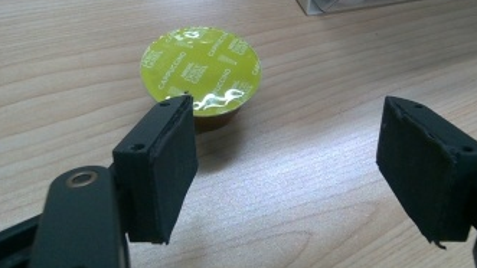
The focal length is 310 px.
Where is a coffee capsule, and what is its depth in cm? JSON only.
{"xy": [201, 68], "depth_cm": 14.1}
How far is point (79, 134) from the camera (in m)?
0.153
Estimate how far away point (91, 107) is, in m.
0.162
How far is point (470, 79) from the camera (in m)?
0.219
